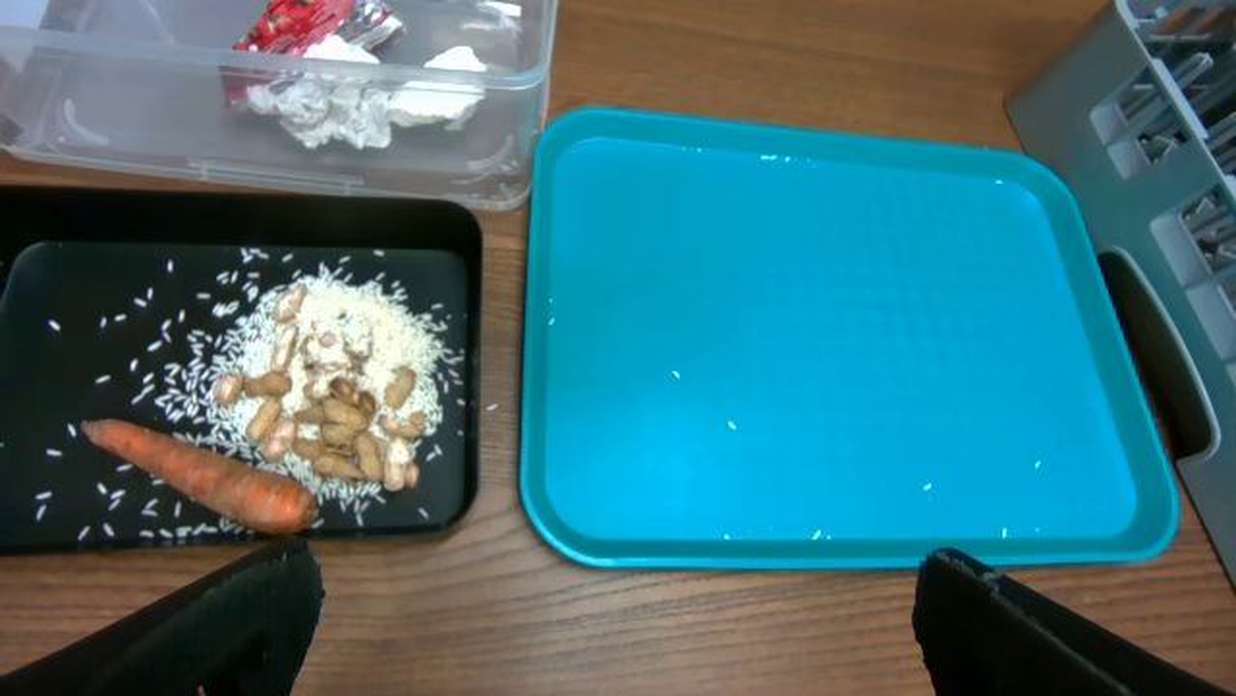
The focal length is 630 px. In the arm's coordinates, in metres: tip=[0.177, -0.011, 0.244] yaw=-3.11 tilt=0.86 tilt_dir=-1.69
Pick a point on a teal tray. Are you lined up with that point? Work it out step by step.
Teal tray: at (835, 389)
Where the gripper would land if lowered vertically: (533, 599)
Gap right in the picture ≈ 0.183 m
Gap up in the picture ≈ 0.125 m
Picture right, in the arm's axes = (cos(yaw), sin(yaw)) = (cos(-3.11), sin(-3.11)) = (-1.000, -0.032)
Picture up, in the arm's axes = (-sin(yaw), cos(yaw)) = (0.032, -1.000)
Move = gap right × picture right + gap up × picture up = 0.183 × (-1.000, -0.032) + 0.125 × (0.032, -1.000) = (-0.179, -0.131) m
New position = tip + move = (0.177, -0.011) + (-0.179, -0.131) = (-0.002, -0.142) m
Distance to move = √((-0.179)² + (-0.131)²) = 0.222 m
Lined up (within 0.02 m)? 0.222 ≥ 0.02, so no
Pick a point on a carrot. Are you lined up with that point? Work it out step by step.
Carrot: at (255, 495)
Where the gripper would land if lowered vertically: (533, 599)
Gap right in the picture ≈ -0.135 m
Gap up in the picture ≈ 0.043 m
Picture right, in the arm's axes = (cos(yaw), sin(yaw)) = (cos(-3.11), sin(-3.11)) = (-1.000, -0.032)
Picture up, in the arm's axes = (-sin(yaw), cos(yaw)) = (0.032, -1.000)
Move = gap right × picture right + gap up × picture up = -0.135 × (-1.000, -0.032) + 0.043 × (0.032, -1.000) = (0.136, -0.039) m
New position = tip + move = (0.177, -0.011) + (0.136, -0.039) = (0.313, -0.050) m
Distance to move = √(0.136² + (-0.039)²) = 0.141 m
Lined up (within 0.02 m)? 0.141 ≥ 0.02, so no
